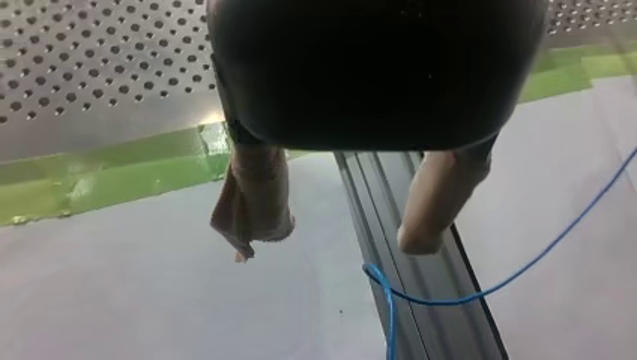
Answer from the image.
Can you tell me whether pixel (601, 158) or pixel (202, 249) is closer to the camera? Pixel (202, 249).
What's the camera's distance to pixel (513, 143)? Around 42.8 centimeters.
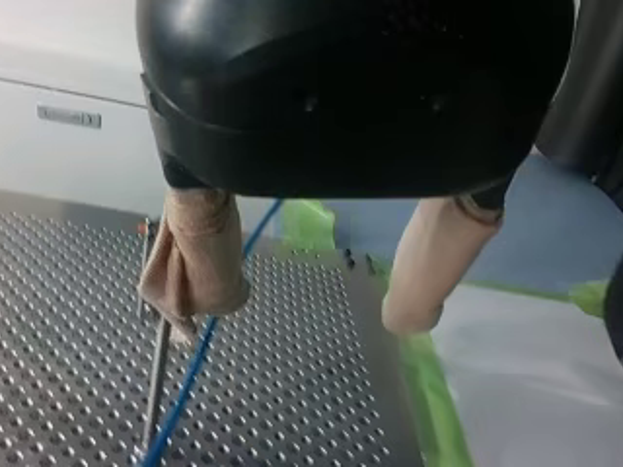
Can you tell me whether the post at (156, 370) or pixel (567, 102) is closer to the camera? The post at (156, 370).
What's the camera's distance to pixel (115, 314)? Around 53.1 centimeters.
